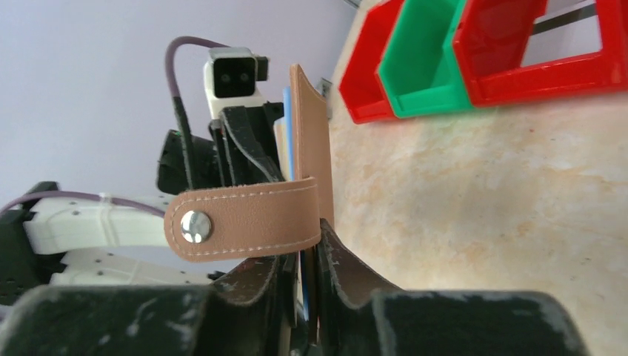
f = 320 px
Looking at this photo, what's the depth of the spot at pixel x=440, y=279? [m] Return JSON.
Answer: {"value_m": 0.311}
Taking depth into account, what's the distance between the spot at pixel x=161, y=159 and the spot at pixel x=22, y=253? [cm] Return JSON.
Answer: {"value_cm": 18.9}
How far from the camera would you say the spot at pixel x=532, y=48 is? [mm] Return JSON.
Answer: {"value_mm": 304}
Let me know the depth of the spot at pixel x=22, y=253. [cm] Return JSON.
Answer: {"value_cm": 35.0}
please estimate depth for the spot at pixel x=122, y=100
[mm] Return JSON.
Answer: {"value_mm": 686}
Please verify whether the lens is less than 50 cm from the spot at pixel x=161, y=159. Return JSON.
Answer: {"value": true}
